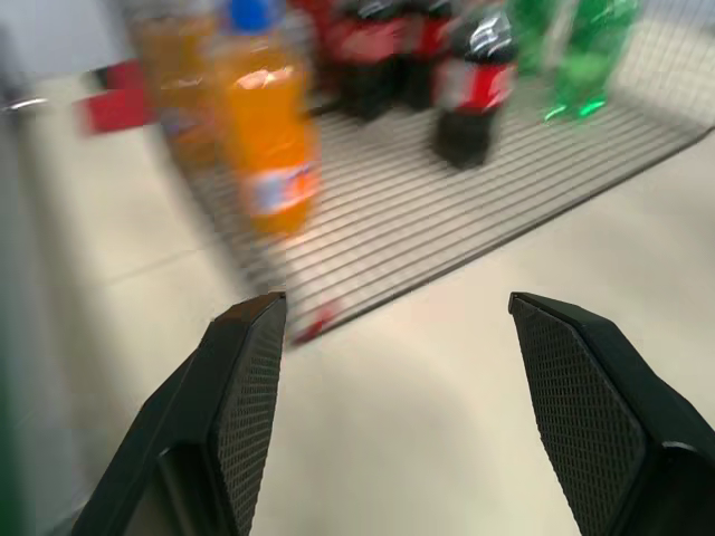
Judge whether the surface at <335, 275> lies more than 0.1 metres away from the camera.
Yep

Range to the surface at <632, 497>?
0.061 metres

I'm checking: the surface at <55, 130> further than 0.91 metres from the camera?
Nope

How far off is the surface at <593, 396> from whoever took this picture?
0.069 metres

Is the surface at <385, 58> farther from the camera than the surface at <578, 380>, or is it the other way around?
The surface at <385, 58>

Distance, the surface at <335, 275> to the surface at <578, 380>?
0.247 metres

